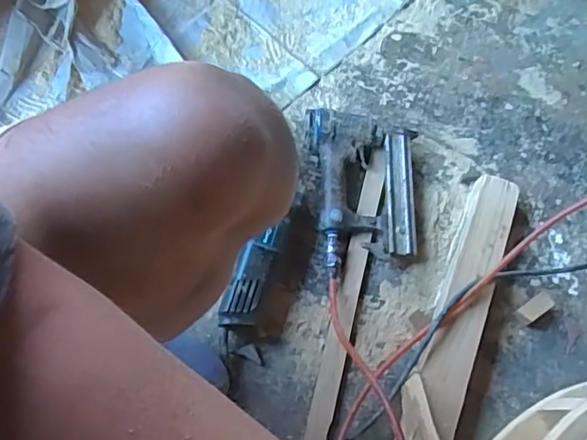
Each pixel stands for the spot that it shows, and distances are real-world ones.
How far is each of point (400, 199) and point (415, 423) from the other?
1.117 feet

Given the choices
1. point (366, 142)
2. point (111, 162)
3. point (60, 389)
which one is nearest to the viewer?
point (60, 389)

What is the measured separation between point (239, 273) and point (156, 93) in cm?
44.4

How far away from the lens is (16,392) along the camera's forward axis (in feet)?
0.564

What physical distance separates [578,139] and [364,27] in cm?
38.7

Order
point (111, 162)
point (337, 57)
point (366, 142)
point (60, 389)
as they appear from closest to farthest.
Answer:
1. point (60, 389)
2. point (111, 162)
3. point (366, 142)
4. point (337, 57)

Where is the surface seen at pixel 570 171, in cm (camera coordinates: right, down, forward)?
(41.9, -7.4, 86.4)

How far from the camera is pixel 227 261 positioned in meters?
0.355

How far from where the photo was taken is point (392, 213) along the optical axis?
0.788 meters

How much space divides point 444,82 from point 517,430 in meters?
0.559

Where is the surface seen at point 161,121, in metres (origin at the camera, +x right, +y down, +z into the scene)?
(-0.065, -0.048, 0.281)

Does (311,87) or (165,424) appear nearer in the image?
(165,424)

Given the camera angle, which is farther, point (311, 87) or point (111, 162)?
point (311, 87)

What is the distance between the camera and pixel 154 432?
6.85 inches

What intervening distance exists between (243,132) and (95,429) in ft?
0.518

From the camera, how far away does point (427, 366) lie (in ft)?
2.284

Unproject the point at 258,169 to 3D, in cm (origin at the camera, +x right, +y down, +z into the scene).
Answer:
(-1.9, -2.7, 30.1)

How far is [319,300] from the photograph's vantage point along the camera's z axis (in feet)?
2.501

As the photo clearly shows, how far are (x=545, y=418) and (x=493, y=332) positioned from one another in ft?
0.664

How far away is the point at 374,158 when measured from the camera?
33.33 inches

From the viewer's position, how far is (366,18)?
0.960m

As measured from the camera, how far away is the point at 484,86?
920 mm

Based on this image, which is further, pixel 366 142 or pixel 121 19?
pixel 121 19
